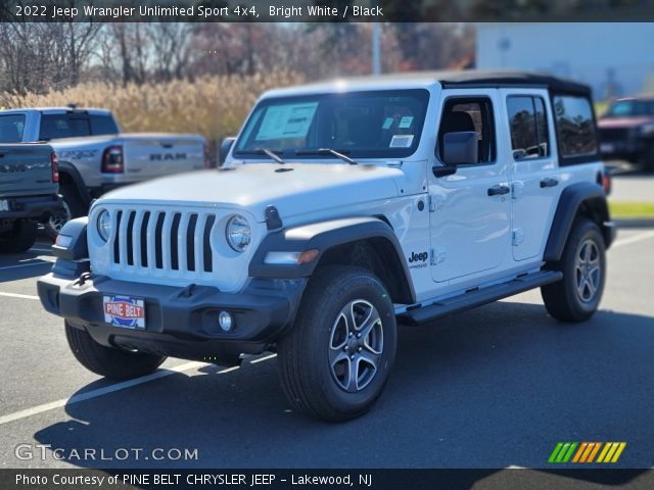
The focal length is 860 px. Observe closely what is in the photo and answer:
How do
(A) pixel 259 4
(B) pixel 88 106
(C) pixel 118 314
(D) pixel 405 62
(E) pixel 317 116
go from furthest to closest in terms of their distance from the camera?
1. (D) pixel 405 62
2. (A) pixel 259 4
3. (B) pixel 88 106
4. (E) pixel 317 116
5. (C) pixel 118 314

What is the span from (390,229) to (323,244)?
27.9 inches

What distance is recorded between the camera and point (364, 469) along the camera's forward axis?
4.30 m

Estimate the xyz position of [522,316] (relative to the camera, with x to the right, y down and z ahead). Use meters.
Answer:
(1.80, 0.66, 7.89)

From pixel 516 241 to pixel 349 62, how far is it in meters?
22.5

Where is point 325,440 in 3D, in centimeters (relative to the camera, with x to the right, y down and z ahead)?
(-1, 107, 467)

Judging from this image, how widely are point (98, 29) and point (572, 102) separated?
4.75 m

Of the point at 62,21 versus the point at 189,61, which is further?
the point at 189,61

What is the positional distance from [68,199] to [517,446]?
7.60m

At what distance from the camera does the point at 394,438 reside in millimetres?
4719

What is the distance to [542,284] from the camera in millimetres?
6809

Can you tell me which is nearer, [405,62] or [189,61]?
[189,61]

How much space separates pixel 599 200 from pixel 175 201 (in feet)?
14.8

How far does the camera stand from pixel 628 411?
5.18 metres

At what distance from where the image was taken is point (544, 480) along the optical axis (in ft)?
13.9

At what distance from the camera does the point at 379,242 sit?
17.1 ft

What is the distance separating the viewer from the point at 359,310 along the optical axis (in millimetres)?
5043

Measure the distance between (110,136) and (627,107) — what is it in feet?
59.7

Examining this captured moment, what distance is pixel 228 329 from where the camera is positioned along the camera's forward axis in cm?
446

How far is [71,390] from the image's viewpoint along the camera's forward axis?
218 inches

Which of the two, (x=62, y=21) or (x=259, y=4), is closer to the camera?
(x=62, y=21)

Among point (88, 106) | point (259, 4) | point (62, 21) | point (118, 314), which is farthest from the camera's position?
point (259, 4)

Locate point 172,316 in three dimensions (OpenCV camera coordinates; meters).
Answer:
(-0.81, 0.38, 4.48)
